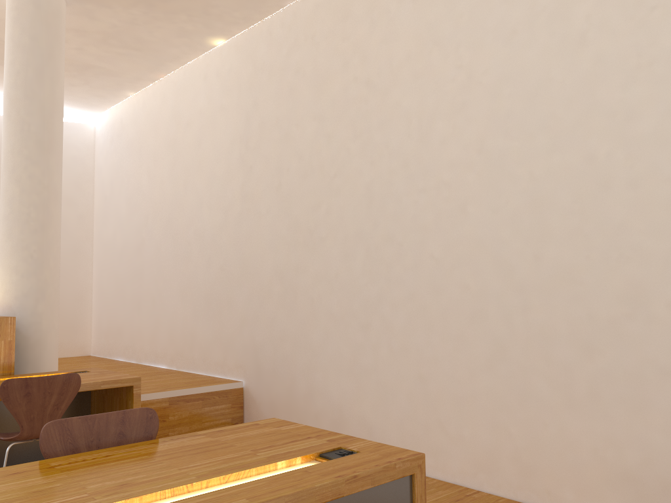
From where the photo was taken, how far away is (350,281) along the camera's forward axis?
4.05 meters

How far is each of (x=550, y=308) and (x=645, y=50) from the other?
128 cm

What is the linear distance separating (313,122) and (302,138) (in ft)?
0.55

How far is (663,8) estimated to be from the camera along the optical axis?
2.60 metres

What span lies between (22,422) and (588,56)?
11.0 feet

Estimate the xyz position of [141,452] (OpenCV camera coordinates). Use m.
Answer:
(-0.60, 0.62, 1.78)

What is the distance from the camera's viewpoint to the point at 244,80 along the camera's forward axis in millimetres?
5170

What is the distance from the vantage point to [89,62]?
6.03 meters

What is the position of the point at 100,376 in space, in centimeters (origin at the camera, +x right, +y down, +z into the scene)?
(-148, 79, 367)

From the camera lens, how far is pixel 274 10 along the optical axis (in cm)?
481

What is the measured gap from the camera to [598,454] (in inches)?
108

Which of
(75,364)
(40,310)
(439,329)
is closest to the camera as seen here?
(439,329)

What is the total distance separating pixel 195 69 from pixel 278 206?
210 centimetres

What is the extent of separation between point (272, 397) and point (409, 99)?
2.54 meters

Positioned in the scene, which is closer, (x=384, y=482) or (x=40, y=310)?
(x=384, y=482)

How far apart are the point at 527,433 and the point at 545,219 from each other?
3.64 ft

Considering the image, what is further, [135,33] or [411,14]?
[135,33]

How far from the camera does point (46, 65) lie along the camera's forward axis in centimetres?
451

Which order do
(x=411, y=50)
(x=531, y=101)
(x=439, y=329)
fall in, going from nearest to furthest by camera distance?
(x=531, y=101)
(x=439, y=329)
(x=411, y=50)

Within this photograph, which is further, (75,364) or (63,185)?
(63,185)

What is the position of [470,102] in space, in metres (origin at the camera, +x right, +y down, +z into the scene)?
(0.78, -0.86, 3.36)

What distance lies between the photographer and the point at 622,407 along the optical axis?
8.74 ft

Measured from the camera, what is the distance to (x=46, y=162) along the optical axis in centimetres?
446
